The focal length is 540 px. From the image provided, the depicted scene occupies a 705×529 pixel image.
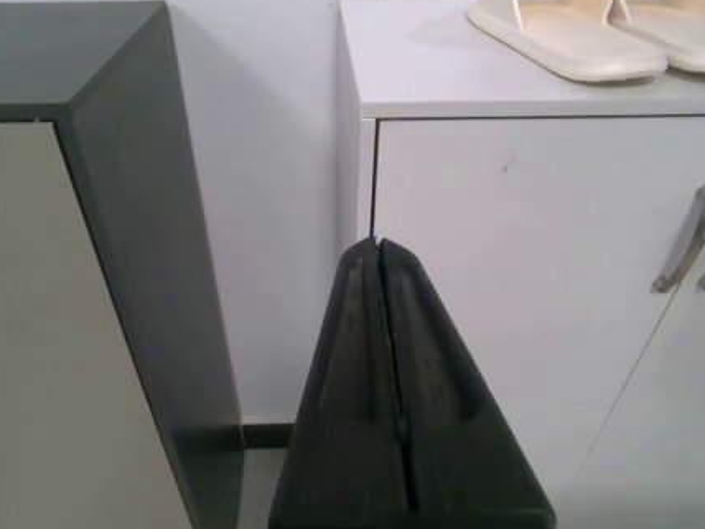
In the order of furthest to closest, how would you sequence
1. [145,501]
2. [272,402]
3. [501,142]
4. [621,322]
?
1. [272,402]
2. [145,501]
3. [621,322]
4. [501,142]

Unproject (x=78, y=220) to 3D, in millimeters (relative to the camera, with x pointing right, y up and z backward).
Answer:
(-186, 30, -360)

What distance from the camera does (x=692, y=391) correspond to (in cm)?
52.2

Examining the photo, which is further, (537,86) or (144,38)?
(144,38)

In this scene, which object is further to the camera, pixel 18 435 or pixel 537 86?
pixel 18 435

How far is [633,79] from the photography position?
1.143 feet

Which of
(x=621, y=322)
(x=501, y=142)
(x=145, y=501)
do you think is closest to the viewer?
(x=501, y=142)

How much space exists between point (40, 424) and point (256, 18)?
44.8 cm

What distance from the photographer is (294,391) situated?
92.0 centimetres

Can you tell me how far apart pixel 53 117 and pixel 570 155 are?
1.038 ft

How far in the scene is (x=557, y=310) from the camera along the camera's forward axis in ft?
1.436

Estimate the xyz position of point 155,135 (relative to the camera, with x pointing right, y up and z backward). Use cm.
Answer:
(-17.7, 11.5, -48.3)

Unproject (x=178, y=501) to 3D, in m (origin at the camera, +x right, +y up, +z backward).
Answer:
(-0.200, -0.274, -0.606)

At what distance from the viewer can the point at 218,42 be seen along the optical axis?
556 millimetres

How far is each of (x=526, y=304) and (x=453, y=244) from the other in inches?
3.60

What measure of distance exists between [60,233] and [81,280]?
0.044 metres

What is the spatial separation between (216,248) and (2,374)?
1.036 ft

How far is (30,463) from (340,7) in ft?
1.813

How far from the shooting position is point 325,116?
614 millimetres

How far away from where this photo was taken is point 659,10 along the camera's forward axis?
1.422ft

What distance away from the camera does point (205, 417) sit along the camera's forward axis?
673 mm

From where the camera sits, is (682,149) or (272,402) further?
(272,402)

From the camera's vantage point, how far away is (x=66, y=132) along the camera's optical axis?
0.322m
